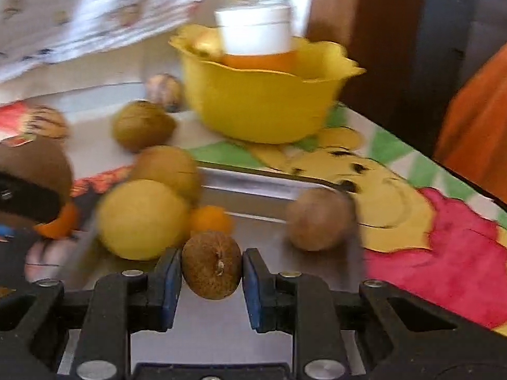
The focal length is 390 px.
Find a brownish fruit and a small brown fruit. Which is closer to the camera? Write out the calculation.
Brownish fruit: pixel (211, 257), depth: about 13.4 cm
Small brown fruit: pixel (142, 124), depth: about 37.3 cm
Compare the depths: 13.4 < 37.3
Closer to the camera: brownish fruit
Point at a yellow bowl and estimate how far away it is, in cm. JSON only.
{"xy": [252, 105], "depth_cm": 38.1}
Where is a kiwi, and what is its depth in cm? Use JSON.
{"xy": [40, 161], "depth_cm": 20.1}
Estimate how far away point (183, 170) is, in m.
0.293
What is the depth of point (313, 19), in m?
0.518
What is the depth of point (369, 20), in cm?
49.8
